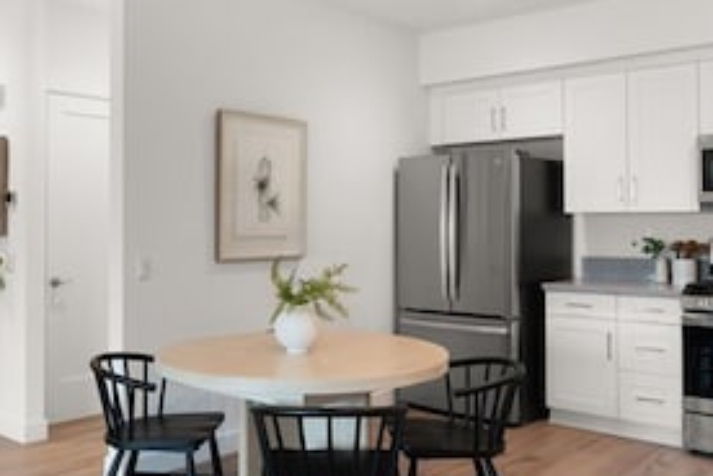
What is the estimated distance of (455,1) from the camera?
5002mm

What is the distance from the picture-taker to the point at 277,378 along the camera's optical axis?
2588 millimetres

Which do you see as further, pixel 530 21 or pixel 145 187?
pixel 530 21

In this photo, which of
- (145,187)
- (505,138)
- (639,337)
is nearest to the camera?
(145,187)

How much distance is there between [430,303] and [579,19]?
6.71 ft

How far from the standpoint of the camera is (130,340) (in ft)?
12.5

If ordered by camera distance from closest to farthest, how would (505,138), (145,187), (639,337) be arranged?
(145,187), (639,337), (505,138)

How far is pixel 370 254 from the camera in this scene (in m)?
5.31

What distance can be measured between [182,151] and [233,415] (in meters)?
1.51

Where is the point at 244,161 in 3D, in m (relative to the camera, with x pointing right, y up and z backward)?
(-0.64, 0.43, -4.36)

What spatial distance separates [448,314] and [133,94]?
250 cm

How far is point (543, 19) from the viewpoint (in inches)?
206

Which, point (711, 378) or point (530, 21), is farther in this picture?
point (530, 21)

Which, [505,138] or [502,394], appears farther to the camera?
[505,138]

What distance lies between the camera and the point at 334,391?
2538 millimetres

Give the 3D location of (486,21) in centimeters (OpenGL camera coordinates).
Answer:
(88, 148, -546)

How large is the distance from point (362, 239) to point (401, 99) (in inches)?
43.5

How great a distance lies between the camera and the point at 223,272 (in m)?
4.29

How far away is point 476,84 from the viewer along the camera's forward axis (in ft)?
18.6

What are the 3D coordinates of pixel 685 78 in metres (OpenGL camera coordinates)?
(1.93, 0.94, -4.82)

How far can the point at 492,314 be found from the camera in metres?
4.99

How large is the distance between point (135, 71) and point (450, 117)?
2617 mm

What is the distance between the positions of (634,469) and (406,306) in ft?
5.86
